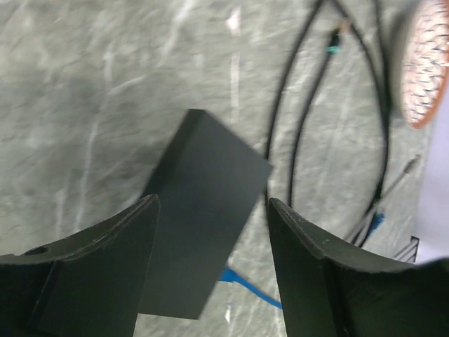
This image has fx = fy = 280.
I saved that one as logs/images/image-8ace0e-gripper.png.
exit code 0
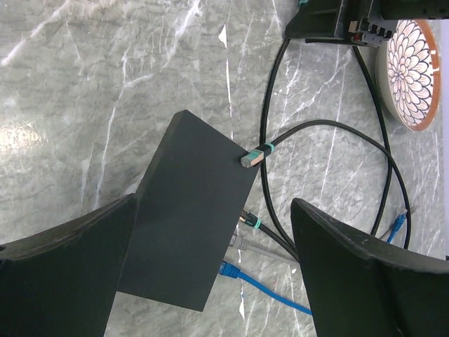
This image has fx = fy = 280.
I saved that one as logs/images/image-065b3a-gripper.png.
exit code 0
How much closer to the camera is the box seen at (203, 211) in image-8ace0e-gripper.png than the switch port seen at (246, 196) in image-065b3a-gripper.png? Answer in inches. 2.2 inches
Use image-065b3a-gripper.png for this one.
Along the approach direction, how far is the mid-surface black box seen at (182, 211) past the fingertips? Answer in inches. approx. 1.7 inches
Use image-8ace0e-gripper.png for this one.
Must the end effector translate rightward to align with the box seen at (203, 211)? no
